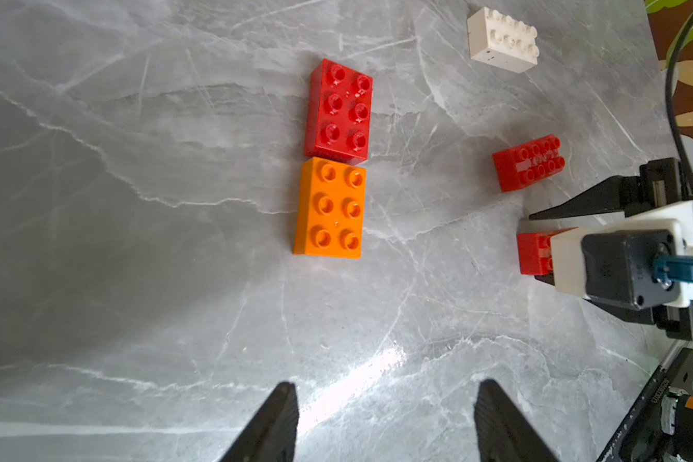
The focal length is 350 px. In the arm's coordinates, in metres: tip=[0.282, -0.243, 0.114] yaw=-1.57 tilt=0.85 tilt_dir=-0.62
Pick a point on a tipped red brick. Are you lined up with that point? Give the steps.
Tipped red brick: at (528, 164)
Where the gripper would land if lowered straight down: (275, 343)
Gap right in the picture ≈ 0.194 m
Gap up in the picture ≈ 0.116 m
Picture right, in the arm's axes = (cos(yaw), sin(yaw)) = (cos(-1.57), sin(-1.57)) = (0.001, -1.000)
Picture up, in the arm's axes = (-sin(yaw), cos(yaw)) = (1.000, 0.001)
Move = gap right × picture right + gap up × picture up = 0.194 × (0.001, -1.000) + 0.116 × (1.000, 0.001) = (0.116, -0.194) m
New position = tip + move = (0.282, -0.243) + (0.116, -0.194) = (0.398, -0.437) m
Distance to move = √(0.116² + (-0.194)²) = 0.226 m
Lined up (within 0.02 m)? 0.226 ≥ 0.02, so no
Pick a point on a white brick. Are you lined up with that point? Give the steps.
White brick: at (501, 41)
Where the gripper would land if lowered straight down: (275, 343)
Gap right in the picture ≈ 0.156 m
Gap up in the picture ≈ 0.201 m
Picture right, in the arm's axes = (cos(yaw), sin(yaw)) = (cos(-1.57), sin(-1.57)) = (0.001, -1.000)
Picture up, in the arm's axes = (-sin(yaw), cos(yaw)) = (1.000, 0.001)
Move = gap right × picture right + gap up × picture up = 0.156 × (0.001, -1.000) + 0.201 × (1.000, 0.001) = (0.201, -0.156) m
New position = tip + move = (0.282, -0.243) + (0.201, -0.156) = (0.483, -0.399) m
Distance to move = √(0.201² + (-0.156)²) = 0.254 m
Lined up (within 0.02 m)? 0.254 ≥ 0.02, so no
